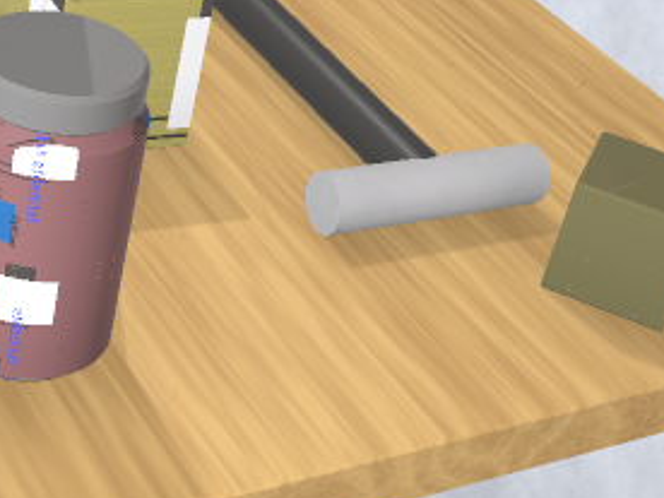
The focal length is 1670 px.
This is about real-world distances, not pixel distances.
est. distance pixel (650, 306) to pixel (34, 3): 28 cm
est. distance pixel (653, 458) to pixel (162, 73): 59 cm
est. distance pixel (92, 292) to pixel (535, 128): 32 cm
viewer distance to pixel (92, 292): 57 cm
pixel (34, 3) depth value: 70 cm
